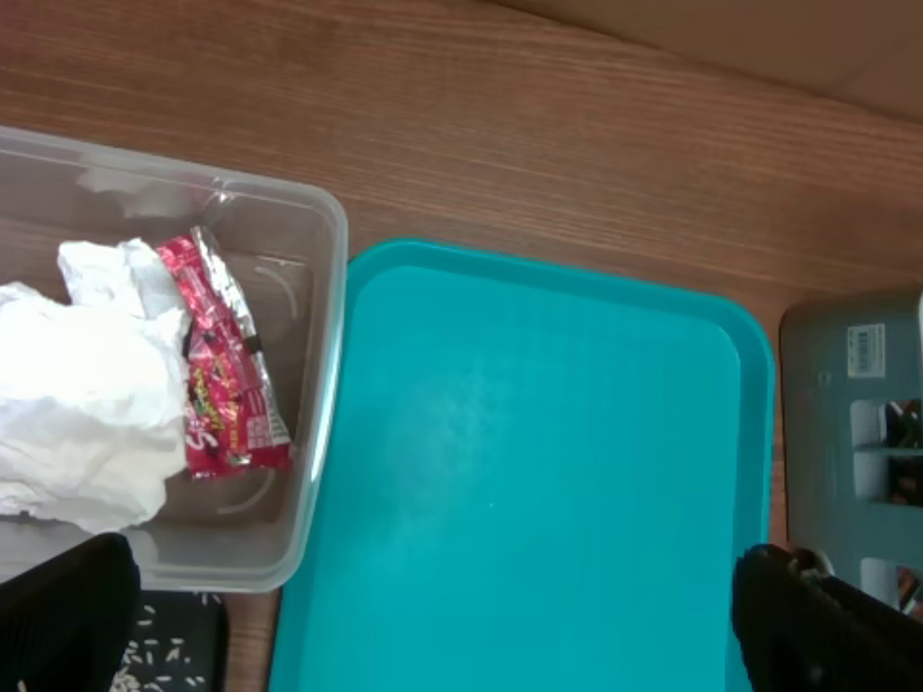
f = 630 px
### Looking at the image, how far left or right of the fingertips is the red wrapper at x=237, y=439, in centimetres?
That's 11.2 cm to the left.

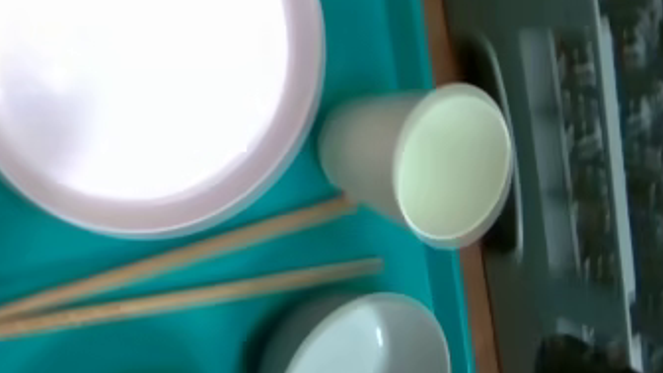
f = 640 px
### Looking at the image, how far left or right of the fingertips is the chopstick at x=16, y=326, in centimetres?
That's 11.4 cm to the left.

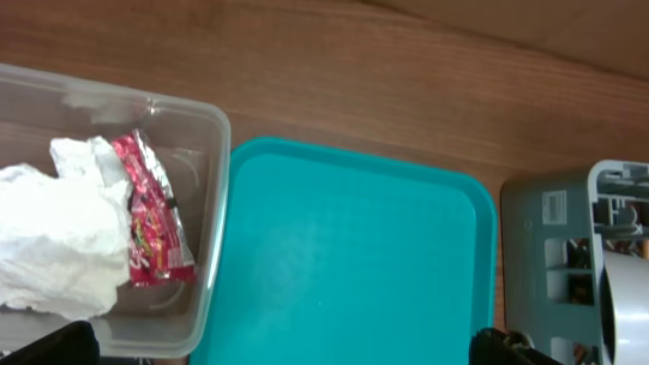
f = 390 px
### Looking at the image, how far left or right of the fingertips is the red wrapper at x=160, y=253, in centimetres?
That's 11.2 cm to the left.

